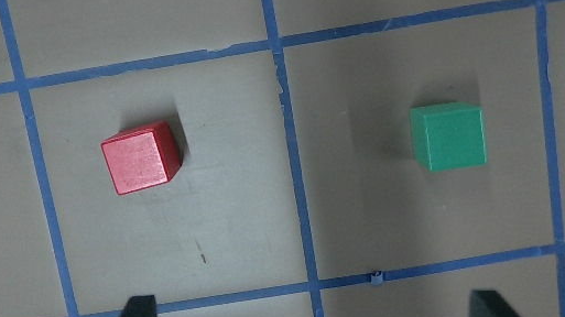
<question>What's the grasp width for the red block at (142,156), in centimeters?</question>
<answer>That'd be about 6.3 centimeters.</answer>
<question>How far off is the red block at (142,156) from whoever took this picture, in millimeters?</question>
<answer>Estimated at 435 millimeters.</answer>
